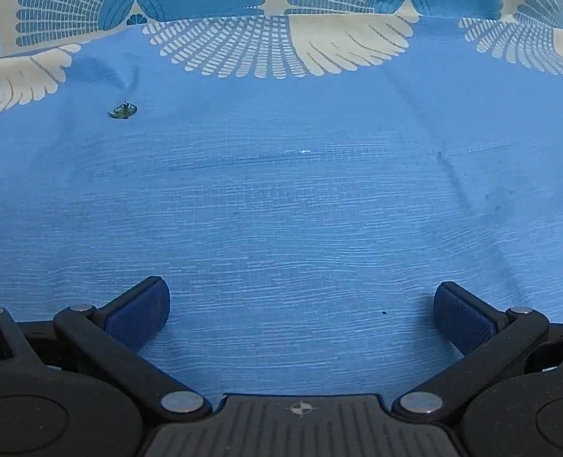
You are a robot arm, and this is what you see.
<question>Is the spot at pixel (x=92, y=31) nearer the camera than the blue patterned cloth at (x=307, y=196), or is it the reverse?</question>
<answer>blue patterned cloth at (x=307, y=196)</answer>
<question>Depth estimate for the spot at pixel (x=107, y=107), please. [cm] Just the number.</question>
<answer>26.1</answer>
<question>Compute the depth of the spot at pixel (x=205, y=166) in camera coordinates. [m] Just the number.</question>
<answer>0.211</answer>
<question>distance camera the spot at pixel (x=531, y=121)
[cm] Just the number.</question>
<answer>24.3</answer>
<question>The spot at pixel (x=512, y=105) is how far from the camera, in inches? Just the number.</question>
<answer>10.2</answer>
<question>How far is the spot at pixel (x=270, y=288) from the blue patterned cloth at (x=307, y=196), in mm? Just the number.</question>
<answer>56</answer>
